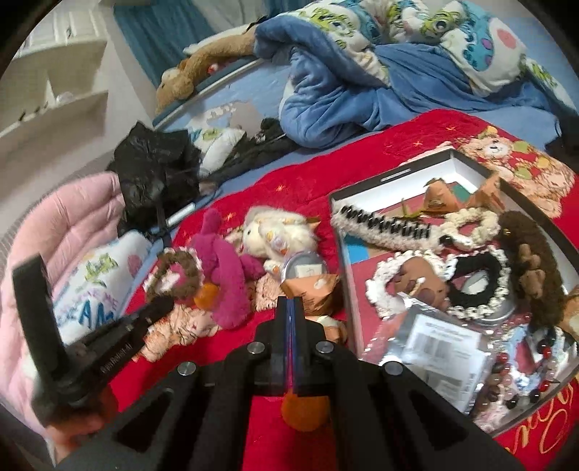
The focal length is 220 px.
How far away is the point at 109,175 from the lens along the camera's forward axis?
30.57 inches

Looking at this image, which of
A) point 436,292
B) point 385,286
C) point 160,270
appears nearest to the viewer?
point 436,292

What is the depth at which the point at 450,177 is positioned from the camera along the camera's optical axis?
0.25 meters

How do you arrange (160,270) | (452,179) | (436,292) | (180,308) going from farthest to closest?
(180,308), (452,179), (160,270), (436,292)

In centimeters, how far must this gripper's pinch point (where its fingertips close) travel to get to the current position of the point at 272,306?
12.4

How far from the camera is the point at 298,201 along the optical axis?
0.43 meters

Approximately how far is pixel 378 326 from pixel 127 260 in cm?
66.6

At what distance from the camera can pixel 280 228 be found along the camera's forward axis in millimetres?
232

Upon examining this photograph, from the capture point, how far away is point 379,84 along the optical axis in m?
0.55

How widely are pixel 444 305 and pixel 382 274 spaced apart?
0.07 metres

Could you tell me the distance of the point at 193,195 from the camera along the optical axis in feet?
2.80

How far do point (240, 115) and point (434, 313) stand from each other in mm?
1257

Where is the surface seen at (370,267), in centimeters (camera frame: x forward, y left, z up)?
(21.8, -8.4, -2.3)

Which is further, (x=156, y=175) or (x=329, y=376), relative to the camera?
(x=156, y=175)

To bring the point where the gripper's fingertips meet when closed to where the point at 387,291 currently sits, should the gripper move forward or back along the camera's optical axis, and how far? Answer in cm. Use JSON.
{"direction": "forward", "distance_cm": 5.1}

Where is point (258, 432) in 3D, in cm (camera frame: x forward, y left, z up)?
(13.3, 2.4, -15.3)

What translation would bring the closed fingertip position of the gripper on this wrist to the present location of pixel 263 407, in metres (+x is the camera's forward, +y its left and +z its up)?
(0.023, 0.022, -0.101)

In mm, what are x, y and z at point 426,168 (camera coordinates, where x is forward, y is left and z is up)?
(265, -201, 112)

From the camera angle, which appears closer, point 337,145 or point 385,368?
point 385,368

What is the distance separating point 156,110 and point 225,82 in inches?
21.98

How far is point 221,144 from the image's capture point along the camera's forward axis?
1.00 metres

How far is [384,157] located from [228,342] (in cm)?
43.5

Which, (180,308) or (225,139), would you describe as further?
(225,139)

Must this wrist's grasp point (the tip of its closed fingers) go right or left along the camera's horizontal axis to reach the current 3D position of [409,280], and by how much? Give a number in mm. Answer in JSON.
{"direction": "right", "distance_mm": 84}

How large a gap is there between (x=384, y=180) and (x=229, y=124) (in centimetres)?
109.4

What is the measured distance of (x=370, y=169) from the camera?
39.5cm

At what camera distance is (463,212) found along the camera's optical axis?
18.0 cm
